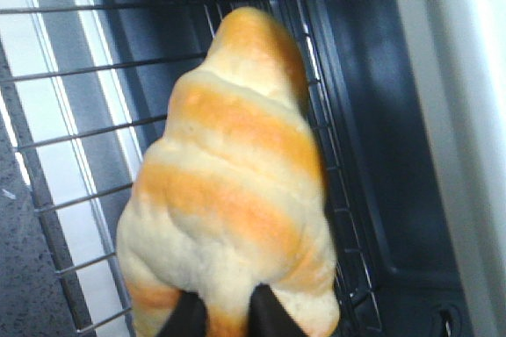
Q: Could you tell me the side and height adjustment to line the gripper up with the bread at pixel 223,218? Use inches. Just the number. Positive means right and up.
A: -0.1, 1.2
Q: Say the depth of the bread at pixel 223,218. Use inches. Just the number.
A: 4.2
